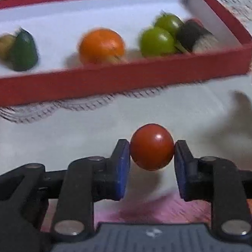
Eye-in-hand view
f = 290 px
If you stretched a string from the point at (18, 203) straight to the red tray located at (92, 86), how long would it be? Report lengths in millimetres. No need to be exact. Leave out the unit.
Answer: 164
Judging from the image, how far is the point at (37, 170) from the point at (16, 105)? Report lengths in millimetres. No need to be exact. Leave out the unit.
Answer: 153
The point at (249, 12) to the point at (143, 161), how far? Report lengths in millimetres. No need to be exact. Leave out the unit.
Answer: 333
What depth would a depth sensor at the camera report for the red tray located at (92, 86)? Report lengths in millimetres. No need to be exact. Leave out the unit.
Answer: 230
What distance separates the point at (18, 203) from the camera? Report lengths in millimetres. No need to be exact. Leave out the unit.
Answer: 75
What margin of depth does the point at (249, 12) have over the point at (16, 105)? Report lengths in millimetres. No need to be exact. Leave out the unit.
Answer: 132
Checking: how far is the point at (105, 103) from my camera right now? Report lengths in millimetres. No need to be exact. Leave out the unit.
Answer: 234
